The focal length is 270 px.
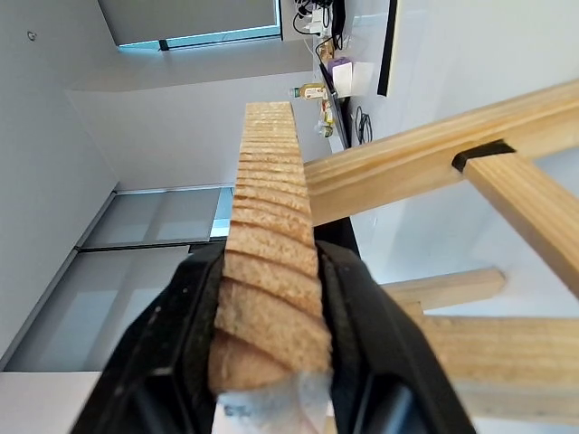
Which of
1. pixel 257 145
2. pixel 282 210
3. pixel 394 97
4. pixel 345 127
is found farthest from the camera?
pixel 345 127

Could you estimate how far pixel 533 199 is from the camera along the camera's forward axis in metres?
0.093

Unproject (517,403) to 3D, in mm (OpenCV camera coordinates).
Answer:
(84, 61, 97)

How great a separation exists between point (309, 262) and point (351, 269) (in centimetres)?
1.2

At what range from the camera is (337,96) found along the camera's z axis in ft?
2.742

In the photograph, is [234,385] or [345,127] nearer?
[234,385]

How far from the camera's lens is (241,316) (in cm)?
6.8

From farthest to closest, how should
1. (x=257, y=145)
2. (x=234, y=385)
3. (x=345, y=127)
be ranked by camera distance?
(x=345, y=127) > (x=257, y=145) > (x=234, y=385)

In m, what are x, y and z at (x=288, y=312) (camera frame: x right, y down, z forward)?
(0.001, 0.020, 0.068)

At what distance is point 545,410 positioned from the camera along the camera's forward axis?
0.097 meters

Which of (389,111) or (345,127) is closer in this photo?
(389,111)

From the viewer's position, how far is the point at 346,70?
0.777m

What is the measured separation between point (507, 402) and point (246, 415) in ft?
0.316

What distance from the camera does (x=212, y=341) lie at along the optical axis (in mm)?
65

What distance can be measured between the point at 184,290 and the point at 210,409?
28 millimetres

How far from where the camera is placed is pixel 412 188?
12.9 cm

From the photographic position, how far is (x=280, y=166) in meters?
0.115

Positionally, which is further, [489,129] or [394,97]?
[394,97]

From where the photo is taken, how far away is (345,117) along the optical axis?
887 mm

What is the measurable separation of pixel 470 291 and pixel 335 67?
783 millimetres

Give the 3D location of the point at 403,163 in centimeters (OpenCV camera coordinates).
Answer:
(5.3, -3.1, 12.1)

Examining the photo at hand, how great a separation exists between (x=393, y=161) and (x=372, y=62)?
0.577 metres

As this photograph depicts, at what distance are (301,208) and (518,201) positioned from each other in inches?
2.92
